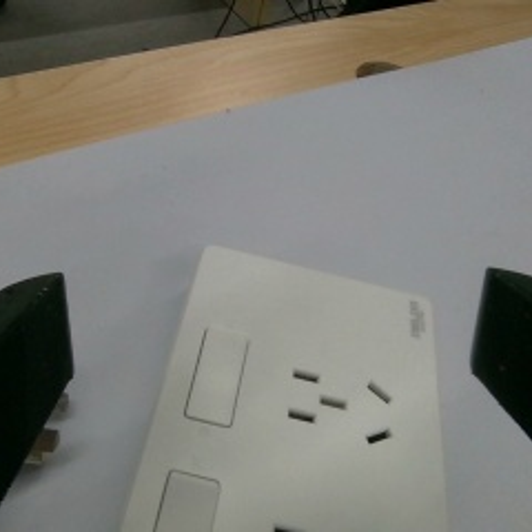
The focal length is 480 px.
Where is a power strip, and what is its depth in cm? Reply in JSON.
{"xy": [291, 448], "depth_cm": 13.4}
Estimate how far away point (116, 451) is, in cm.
15.2
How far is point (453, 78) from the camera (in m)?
0.312
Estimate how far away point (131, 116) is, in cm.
28.2
